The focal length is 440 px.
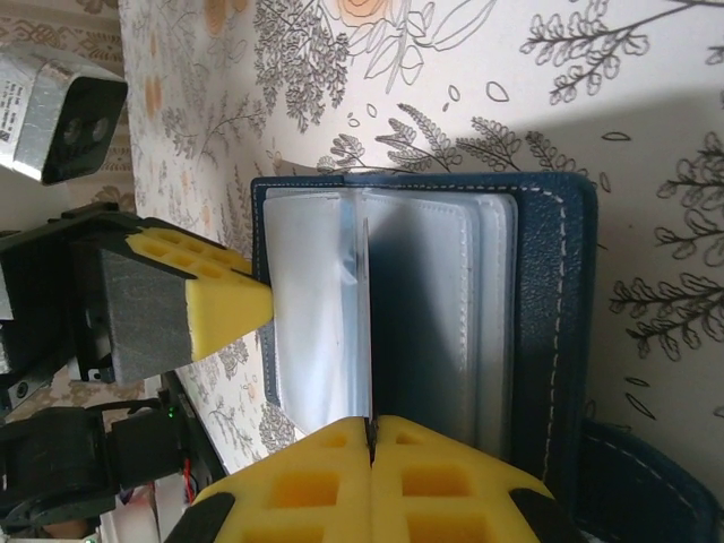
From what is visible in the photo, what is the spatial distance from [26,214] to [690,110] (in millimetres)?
212

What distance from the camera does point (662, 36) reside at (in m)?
0.07

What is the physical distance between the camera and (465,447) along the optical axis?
75 mm

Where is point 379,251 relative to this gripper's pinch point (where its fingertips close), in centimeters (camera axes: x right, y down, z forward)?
(0.3, -4.1, 2.9)

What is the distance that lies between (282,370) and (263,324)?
2.4 centimetres

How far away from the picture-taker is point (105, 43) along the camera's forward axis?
56.2 cm

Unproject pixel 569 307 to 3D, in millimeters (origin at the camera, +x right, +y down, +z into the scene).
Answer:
(36, 6, 77)

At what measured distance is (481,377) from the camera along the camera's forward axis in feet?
0.30

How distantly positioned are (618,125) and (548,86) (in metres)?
0.02

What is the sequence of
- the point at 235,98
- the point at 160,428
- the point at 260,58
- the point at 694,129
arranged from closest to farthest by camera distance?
the point at 694,129, the point at 260,58, the point at 235,98, the point at 160,428

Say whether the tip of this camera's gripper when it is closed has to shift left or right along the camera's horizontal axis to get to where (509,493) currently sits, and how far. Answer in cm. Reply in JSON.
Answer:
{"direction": "right", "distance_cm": 1.9}

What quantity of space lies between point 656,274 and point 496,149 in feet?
0.14

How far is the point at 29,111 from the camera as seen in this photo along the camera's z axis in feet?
0.47

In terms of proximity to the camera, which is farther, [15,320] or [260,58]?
[260,58]

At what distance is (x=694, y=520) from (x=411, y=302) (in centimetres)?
6.6

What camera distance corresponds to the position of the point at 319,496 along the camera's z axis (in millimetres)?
70

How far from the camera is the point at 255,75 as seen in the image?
20.5cm

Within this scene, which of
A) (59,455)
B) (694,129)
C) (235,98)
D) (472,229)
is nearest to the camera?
(694,129)

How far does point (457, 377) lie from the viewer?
0.10 metres

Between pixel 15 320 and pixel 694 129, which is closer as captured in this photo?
pixel 694 129

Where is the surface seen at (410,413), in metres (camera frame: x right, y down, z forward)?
(0.012, 0.037, 0.114)

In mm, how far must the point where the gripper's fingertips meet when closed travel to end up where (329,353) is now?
62

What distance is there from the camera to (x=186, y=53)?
0.971ft

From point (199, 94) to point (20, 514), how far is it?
0.33 meters

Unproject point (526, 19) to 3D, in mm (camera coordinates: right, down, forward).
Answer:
(33, -51, 89)

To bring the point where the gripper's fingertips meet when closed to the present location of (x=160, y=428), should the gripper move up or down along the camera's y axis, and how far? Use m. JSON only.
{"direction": "down", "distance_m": 0.110}
